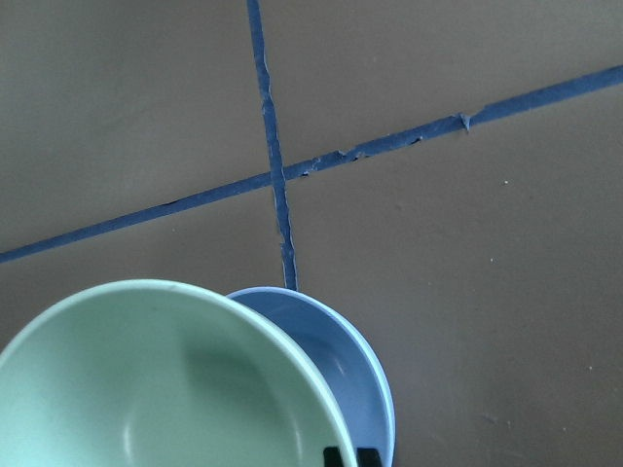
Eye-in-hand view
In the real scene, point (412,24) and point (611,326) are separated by 21.6 cm, point to point.
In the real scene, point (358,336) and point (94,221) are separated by 26.4 cm, point to point.
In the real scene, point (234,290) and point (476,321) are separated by 17.0 cm, point to point.
